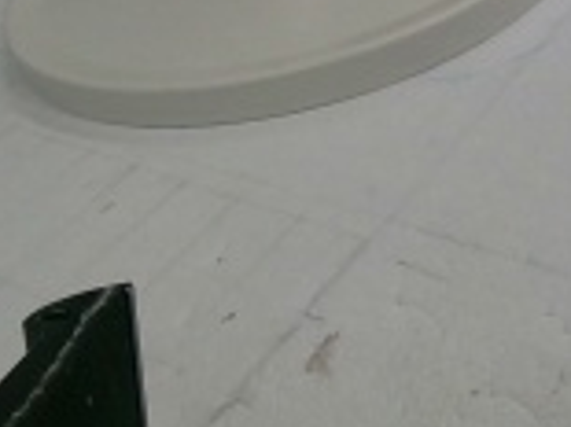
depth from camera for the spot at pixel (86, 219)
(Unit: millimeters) 209 mm
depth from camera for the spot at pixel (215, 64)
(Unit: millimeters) 235 mm
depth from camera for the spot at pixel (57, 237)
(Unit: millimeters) 206 mm
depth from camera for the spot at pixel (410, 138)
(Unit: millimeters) 202 mm
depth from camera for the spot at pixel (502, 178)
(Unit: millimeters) 179 mm
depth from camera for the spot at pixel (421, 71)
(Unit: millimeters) 226 mm
